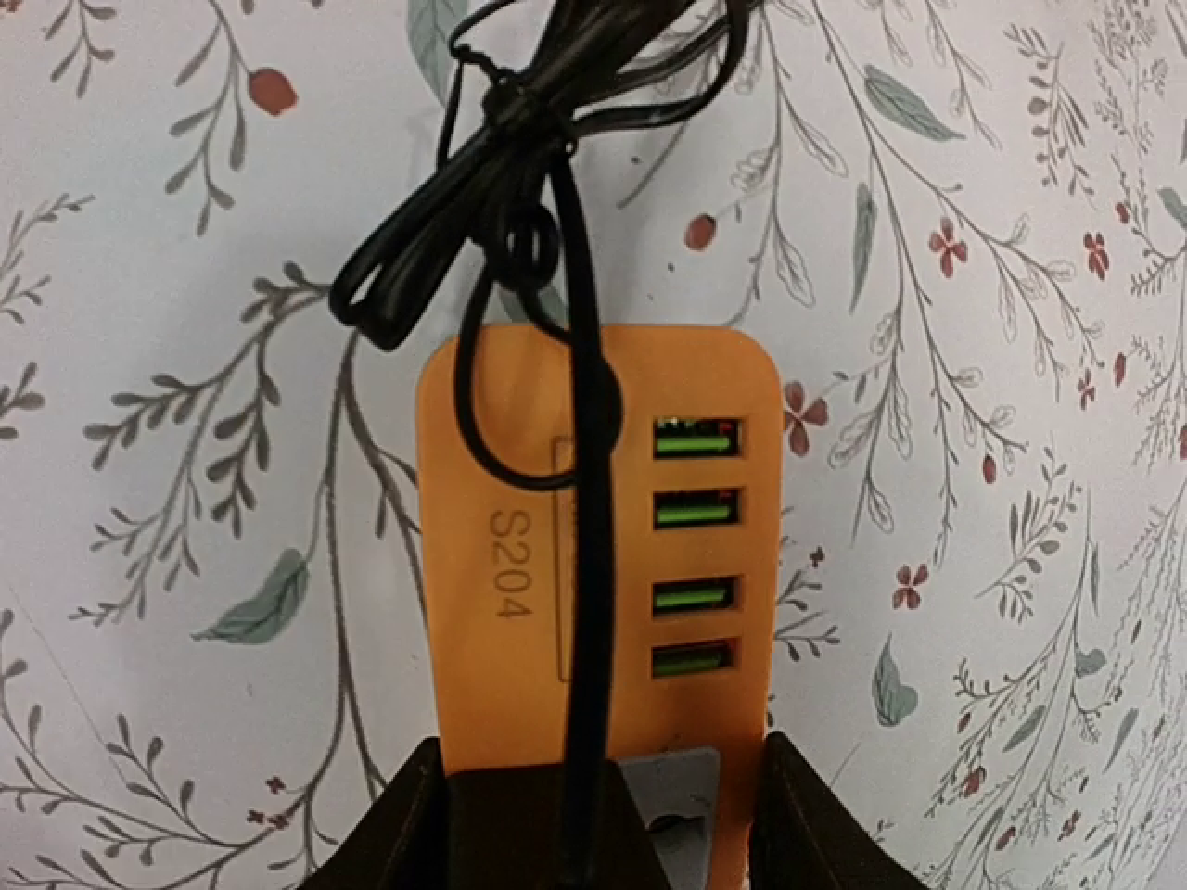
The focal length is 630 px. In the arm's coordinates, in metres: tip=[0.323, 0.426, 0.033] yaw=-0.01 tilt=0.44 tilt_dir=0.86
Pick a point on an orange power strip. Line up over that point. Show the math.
Orange power strip: pixel (698, 453)
Spot straight below the gripper: (603, 767)
Error right in the picture: about 0.010 m
Error up in the picture: about 0.051 m
Picture right, in the arm's axes = (cos(yaw), sin(yaw)) = (cos(-0.01), sin(-0.01)) = (1.000, -0.010)
Picture up, in the arm's axes = (-sin(yaw), cos(yaw)) = (0.010, 1.000)
Move = error right * picture right + error up * picture up = 0.010 * (1.000, -0.010) + 0.051 * (0.010, 1.000) = (0.011, 0.051) m
Goal = tip + move = (0.323, 0.426) + (0.011, 0.051) = (0.334, 0.477) m
Distance to move = sqrt(0.011^2 + 0.051^2) = 0.052 m
Lined up already (within 0.02 m)? 0.052 >= 0.02, so no
